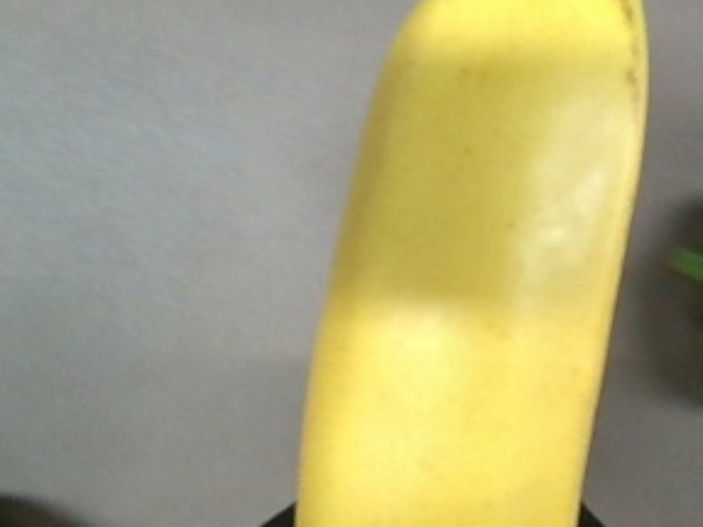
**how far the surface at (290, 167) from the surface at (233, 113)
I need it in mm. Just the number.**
22

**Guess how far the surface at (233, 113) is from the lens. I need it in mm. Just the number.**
276

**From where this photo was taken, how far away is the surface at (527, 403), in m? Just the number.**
0.106

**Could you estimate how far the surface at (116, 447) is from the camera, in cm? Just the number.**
28.8

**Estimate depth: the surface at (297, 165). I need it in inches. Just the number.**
10.8

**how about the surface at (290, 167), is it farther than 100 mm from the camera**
Yep

